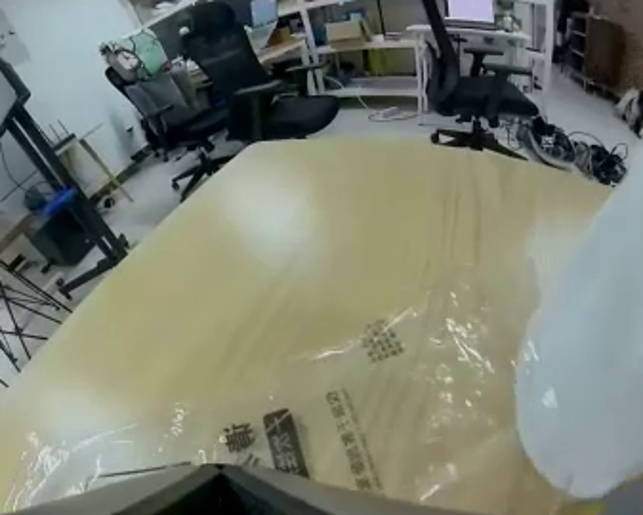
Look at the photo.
<question>Which is farther away in this picture, point (380, 348) or point (294, 216)?
[1] point (294, 216) [2] point (380, 348)</question>
<answer>1</answer>
<question>Along the viewing direction, how far away is point (39, 319)?
[1] 6.8 feet [2] 4.1 feet [3] 18.9 feet [4] 11.3 feet</question>
<answer>2</answer>
<question>If I'm looking through this camera, how far away is point (186, 189)?
[1] 10.2 feet [2] 6.3 feet</question>
<answer>2</answer>
<question>Camera-to-point (432, 493) range?
[1] 0.7 feet [2] 0.4 feet</question>
<answer>2</answer>
<question>how far away is point (380, 348) from point (432, 493)
[1] 0.2 feet [2] 0.3 feet</question>
<answer>2</answer>
